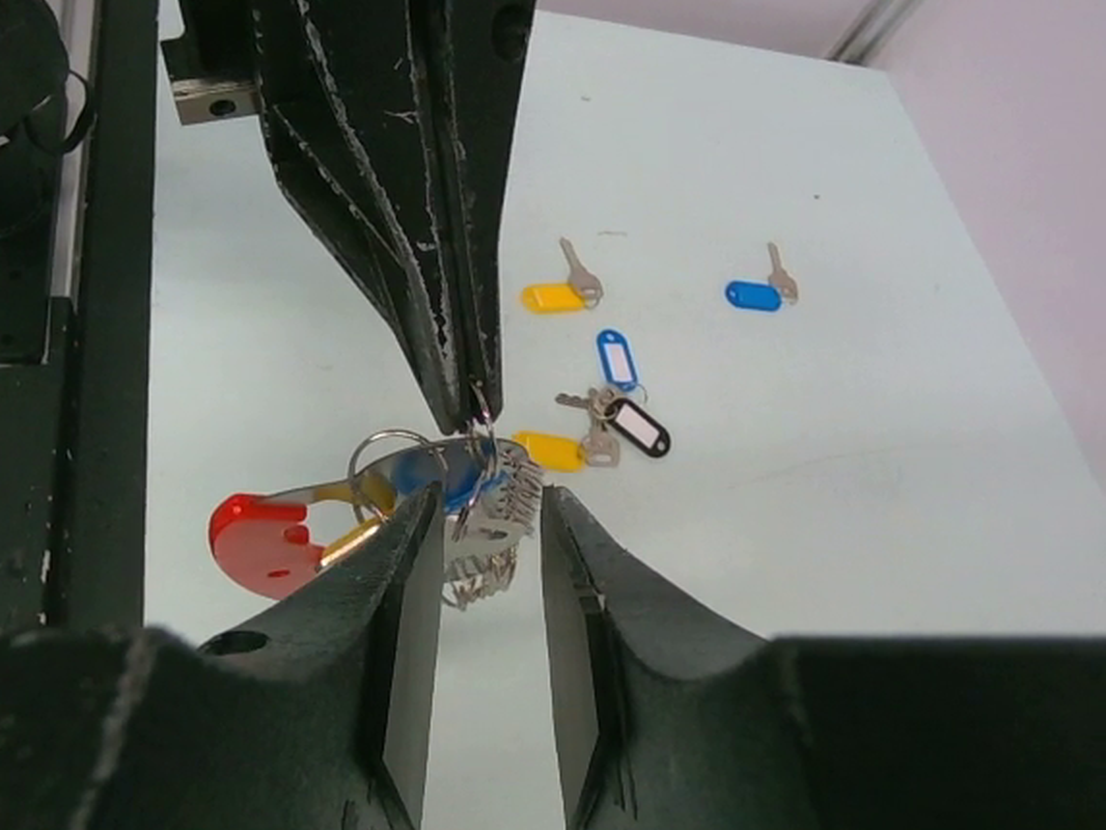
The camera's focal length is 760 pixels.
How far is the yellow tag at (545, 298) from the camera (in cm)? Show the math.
Actual size: about 4.1 cm
Edges: (522, 298), (580, 298)
Size in pixels = 580 - 522 = 58 px
Distance from the camera = focal length * actual size / size in pixels = 760 * 4.1 / 58 = 53.7 cm
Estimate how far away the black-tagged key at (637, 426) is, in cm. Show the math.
Actual size: about 4.7 cm
Edges: (611, 404), (667, 451)
Size in pixels = sqrt((667 - 611)^2 + (451 - 404)^2) = 73 px
Distance from the camera = focal length * actual size / size in pixels = 760 * 4.7 / 73 = 48.9 cm
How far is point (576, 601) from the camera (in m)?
0.092
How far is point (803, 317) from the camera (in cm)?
57.7
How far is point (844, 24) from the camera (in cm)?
76.3
